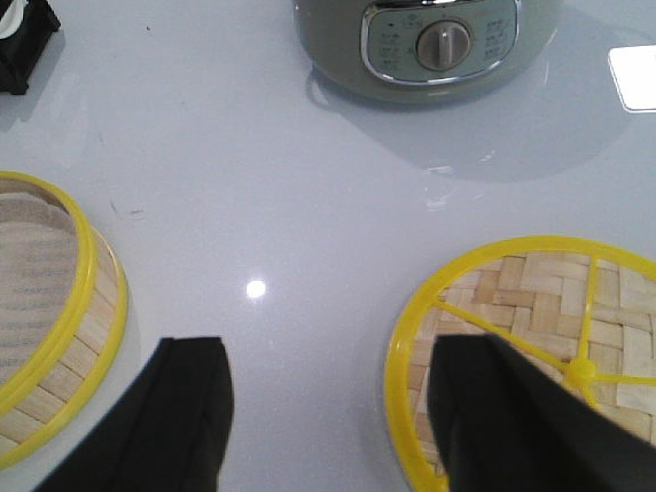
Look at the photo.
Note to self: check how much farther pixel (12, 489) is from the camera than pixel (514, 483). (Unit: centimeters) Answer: 29.1 cm
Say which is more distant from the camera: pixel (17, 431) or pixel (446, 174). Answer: Pixel (446, 174)
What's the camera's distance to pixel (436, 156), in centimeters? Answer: 48.5 cm
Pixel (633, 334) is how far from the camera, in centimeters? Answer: 34.7 cm
